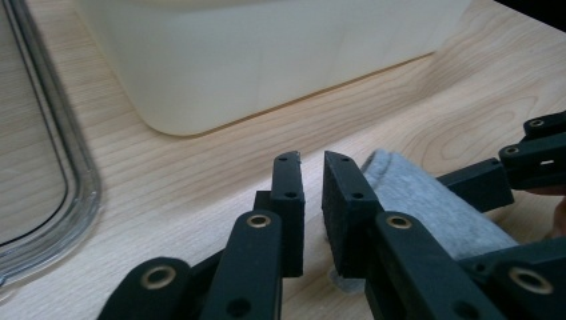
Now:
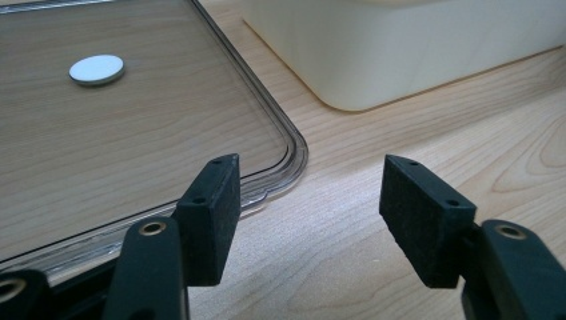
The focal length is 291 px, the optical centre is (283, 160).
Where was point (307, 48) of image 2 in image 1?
[114, 56]
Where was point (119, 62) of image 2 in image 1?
out of view
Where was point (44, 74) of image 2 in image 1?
out of view
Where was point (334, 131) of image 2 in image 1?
[154, 164]
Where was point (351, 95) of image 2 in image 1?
[173, 118]
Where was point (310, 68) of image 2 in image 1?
[124, 82]
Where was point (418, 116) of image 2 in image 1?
[269, 138]
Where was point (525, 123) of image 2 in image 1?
[385, 141]
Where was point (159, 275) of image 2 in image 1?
on the gripper
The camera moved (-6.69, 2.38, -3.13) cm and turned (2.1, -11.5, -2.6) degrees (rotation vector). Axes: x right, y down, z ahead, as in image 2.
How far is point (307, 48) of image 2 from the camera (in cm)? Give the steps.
Same point in image 1: (114, 56)
Lens distortion: small
With the camera's turn undone = (114, 56) rotated by (-2.1, 11.5, 2.6) degrees = (190, 71)
Shift in x = 190 − 307 = -117 px
Pixels from centre = 190 − 283 = -93 px
Depth = (focal length × move right − pixels from centre × move ahead) / shift = (291 × (-6.69) − (-93) × (-3.13)) / (-117) = (-1946.79 − 291.09) / (-117) = -2237.88 / (-117) = 19.1 cm
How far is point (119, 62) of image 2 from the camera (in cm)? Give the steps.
Same point in image 1: out of view, so can't triangulate
Estimated depth ≈ 21.4 cm
